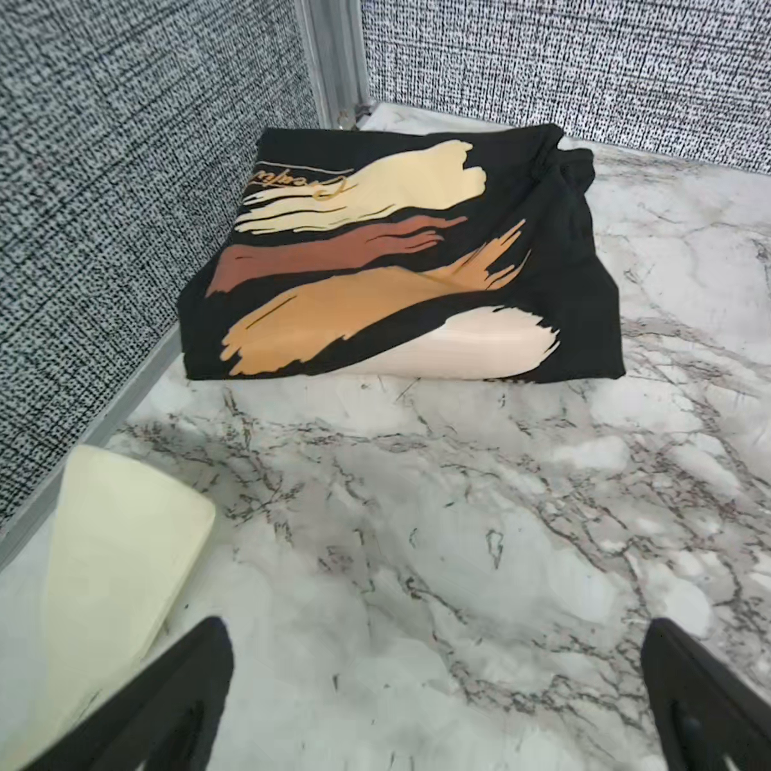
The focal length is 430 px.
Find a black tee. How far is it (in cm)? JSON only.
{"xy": [402, 260], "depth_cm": 28.6}
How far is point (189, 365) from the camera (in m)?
0.242
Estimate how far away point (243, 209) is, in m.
0.299
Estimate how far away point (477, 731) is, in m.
0.169
